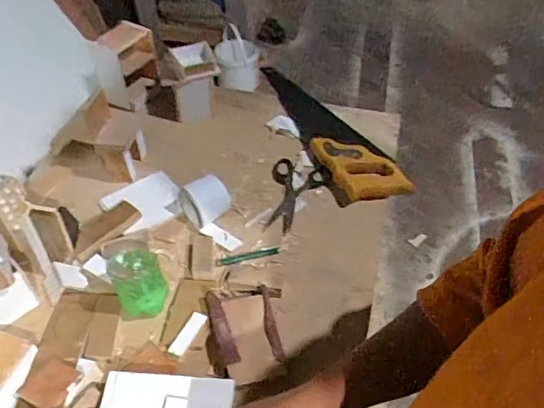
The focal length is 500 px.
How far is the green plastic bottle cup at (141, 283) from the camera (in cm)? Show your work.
Opposite edges: (126, 250), (152, 317)
Real size parallel to the image plane ~ 8.5 cm
Apparent size = sqrt((152 - 126)**2 + (317 - 250)**2) = 72 px
Depth = focal length * real size / apparent size = 500 * 8.5 / 72 = 59.0 cm
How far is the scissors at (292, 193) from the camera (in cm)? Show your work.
Opposite edges: (282, 158), (266, 228)
Real size parallel to the image plane ~ 10.5 cm
Apparent size = sqrt((282 - 266)**2 + (228 - 158)**2) = 72 px
Depth = focal length * real size / apparent size = 500 * 10.5 / 72 = 72.9 cm
